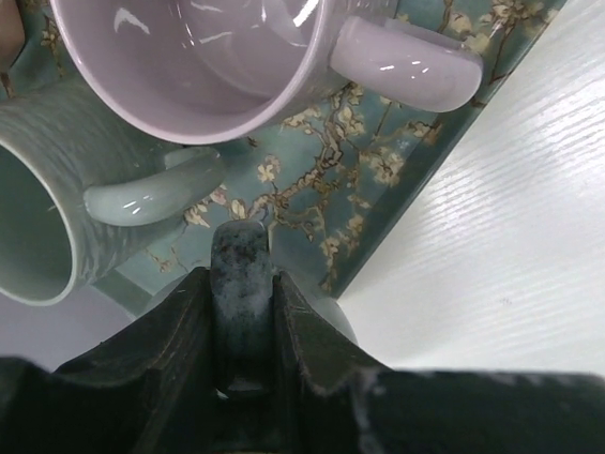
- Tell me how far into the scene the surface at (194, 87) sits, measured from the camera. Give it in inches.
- Looks like 7.3 inches.
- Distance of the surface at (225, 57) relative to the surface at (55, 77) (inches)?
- Just about 4.4 inches.
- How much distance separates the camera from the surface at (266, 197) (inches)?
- It's about 9.6 inches away.
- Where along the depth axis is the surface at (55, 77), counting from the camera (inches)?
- Depth: 10.0 inches.
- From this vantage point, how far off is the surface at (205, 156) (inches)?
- Somewhere near 8.0 inches.
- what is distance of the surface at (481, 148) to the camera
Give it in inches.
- 8.1 inches or so.
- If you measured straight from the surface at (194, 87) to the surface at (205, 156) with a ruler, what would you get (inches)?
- Roughly 1.2 inches in a straight line.
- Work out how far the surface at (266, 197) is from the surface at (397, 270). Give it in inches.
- About 3.1 inches.
